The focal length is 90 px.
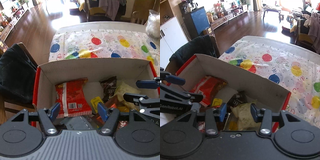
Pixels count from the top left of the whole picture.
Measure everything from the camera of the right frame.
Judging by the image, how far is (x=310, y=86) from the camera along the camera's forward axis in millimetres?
253

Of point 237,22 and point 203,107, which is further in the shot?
point 237,22

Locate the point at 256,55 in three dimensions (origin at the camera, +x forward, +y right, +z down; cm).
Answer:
(37.2, 7.0, -10.4)

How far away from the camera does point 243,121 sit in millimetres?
198

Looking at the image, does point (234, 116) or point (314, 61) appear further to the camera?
point (314, 61)

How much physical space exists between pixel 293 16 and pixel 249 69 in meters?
2.616

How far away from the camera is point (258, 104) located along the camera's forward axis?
245 millimetres

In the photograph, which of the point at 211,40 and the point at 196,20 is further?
the point at 196,20

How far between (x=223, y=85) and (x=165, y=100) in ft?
0.727

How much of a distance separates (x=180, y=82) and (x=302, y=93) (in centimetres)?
35.1

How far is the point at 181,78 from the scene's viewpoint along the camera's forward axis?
0.188m

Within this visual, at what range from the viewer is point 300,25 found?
46.25 inches

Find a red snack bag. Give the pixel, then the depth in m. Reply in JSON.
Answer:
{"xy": [207, 88], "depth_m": 0.253}

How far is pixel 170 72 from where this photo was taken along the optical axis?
1.353 feet

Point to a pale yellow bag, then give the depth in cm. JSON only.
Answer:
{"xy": [245, 113], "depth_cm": 20.6}

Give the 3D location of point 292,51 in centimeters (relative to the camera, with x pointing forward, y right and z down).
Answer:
(36.8, 24.8, -13.8)

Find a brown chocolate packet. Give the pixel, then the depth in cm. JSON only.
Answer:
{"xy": [238, 99], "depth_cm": 22.4}

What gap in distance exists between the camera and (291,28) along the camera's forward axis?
1.451m

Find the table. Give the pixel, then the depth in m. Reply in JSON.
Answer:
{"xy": [295, 69], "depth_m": 0.305}

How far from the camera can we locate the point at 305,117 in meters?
0.200

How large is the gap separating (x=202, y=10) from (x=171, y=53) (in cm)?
117.2
